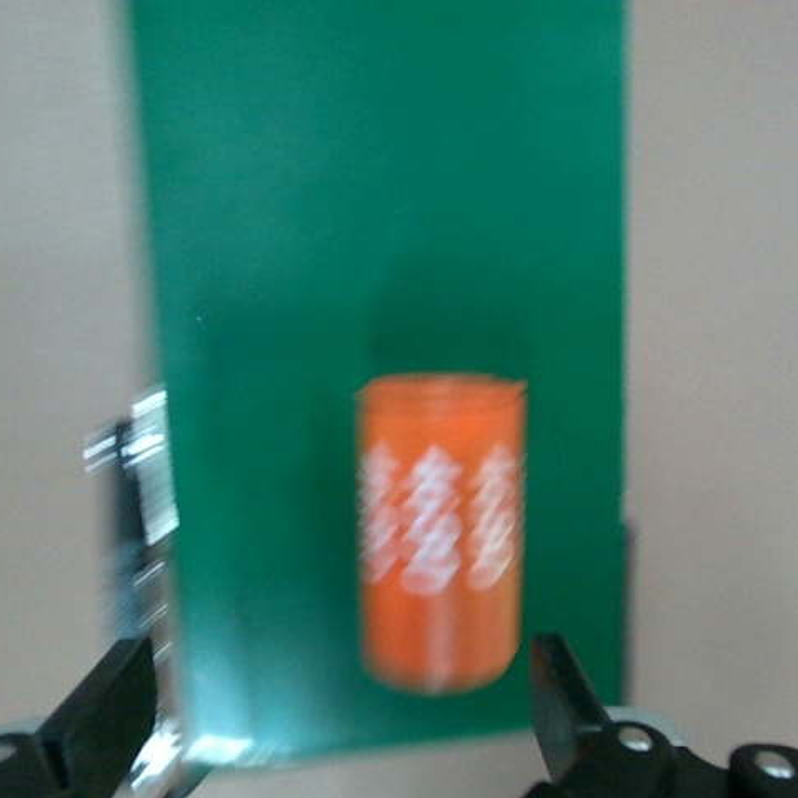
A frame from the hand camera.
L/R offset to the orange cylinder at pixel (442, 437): 0.9 in right.
